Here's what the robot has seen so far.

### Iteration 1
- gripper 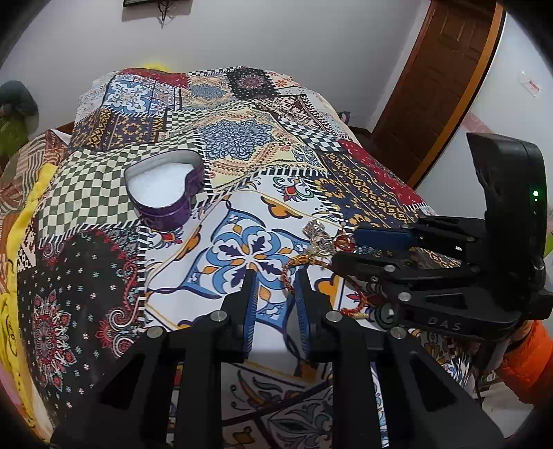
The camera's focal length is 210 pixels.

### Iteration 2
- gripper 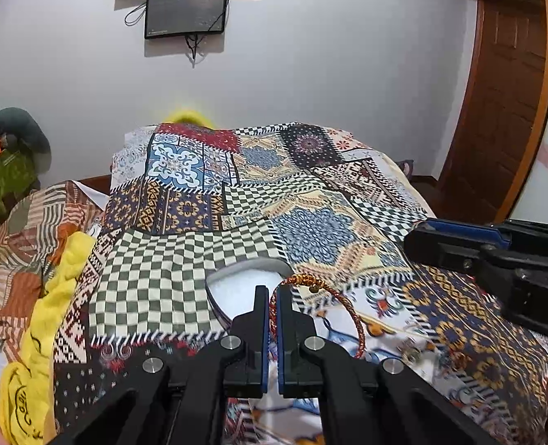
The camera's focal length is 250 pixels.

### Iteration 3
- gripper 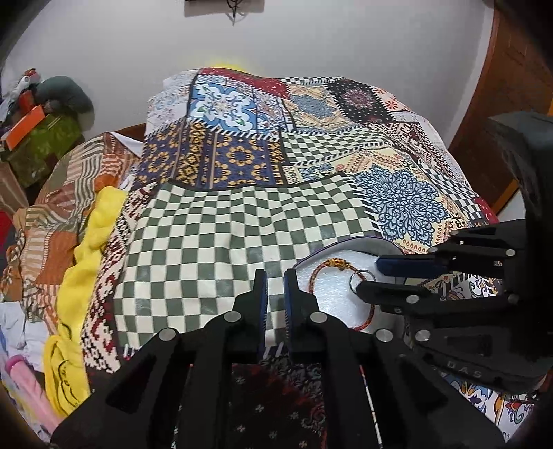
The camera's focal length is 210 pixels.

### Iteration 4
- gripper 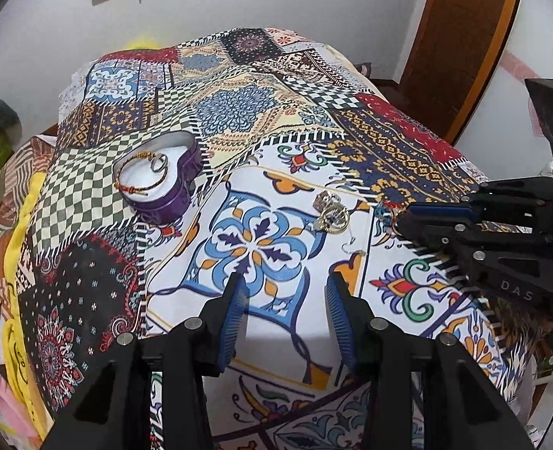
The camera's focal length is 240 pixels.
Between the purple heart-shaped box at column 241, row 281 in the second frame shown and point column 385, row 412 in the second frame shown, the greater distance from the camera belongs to the purple heart-shaped box at column 241, row 281 in the second frame shown.
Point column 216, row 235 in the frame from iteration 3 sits 7.3 inches from the camera.
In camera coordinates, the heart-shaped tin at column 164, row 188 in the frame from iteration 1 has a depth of 7.9 inches.
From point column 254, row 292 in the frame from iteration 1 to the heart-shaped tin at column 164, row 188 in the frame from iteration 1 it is 6.4 inches.
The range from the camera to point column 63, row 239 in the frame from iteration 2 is 22.6 inches.
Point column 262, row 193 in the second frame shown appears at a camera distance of 20.9 inches.
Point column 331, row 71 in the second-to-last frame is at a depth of 40.4 inches.
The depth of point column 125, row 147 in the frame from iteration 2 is 21.3 inches.
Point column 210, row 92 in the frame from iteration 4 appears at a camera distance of 13.0 inches.
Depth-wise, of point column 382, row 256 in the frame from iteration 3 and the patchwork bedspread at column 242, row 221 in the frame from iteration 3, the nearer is point column 382, row 256 in the frame from iteration 3.
